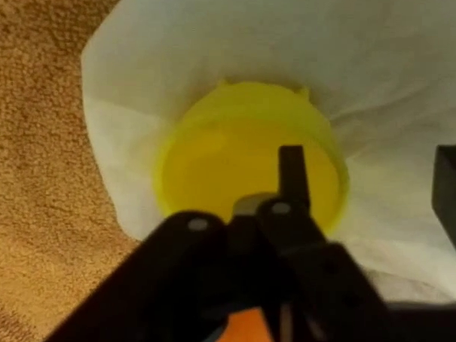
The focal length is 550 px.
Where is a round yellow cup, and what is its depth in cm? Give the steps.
Pixel: (215, 164)
Edge pixels: (161, 144), (344, 162)
Apparent size = √((344 − 161)² + (162 − 144)²) = 184 px
Actual size ≈ 5.5 cm
Depth = focal length × actual size ÷ apparent size = 550 × 5.5 ÷ 184 = 16.4 cm
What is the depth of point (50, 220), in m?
0.229
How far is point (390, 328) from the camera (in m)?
0.080
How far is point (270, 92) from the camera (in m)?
0.171
